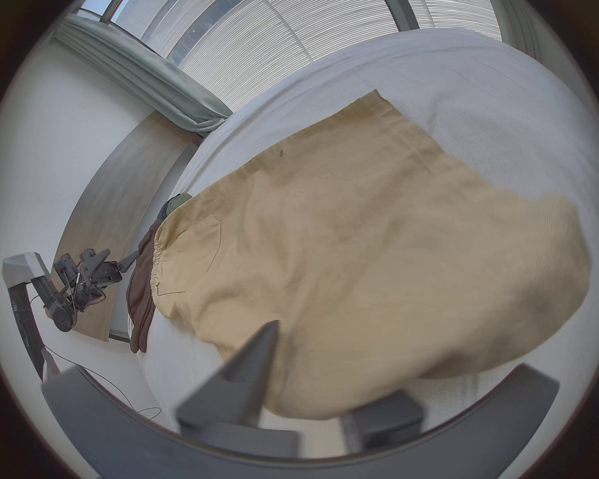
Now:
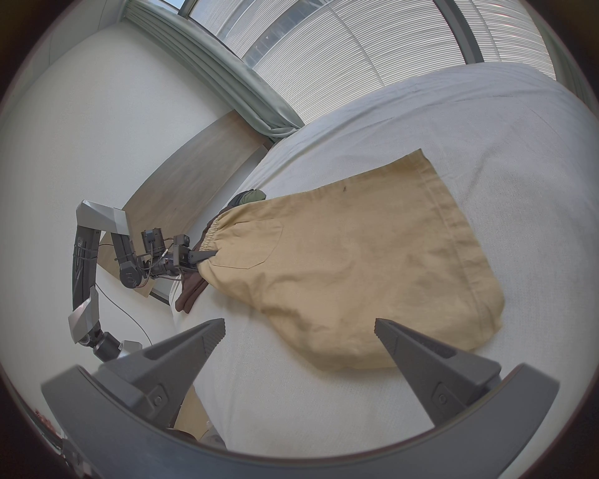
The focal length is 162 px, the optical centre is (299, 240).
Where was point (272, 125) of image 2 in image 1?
[198, 119]
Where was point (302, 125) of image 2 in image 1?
[230, 114]
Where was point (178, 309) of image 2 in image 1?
[134, 349]
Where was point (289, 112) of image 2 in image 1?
[214, 103]
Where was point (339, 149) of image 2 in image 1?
[263, 128]
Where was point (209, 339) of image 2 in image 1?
on the gripper
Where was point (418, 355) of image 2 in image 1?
on the gripper
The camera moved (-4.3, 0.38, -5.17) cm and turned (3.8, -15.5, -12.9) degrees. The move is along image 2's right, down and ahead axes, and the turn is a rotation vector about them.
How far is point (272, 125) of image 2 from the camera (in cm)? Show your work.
Same point in image 1: (198, 119)
Lens distortion: too large to triangulate
Depth by eye ≈ 111.6 cm
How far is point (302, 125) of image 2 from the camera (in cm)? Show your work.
Same point in image 1: (230, 114)
Lens distortion: too large to triangulate
Depth by eye ≈ 114.0 cm
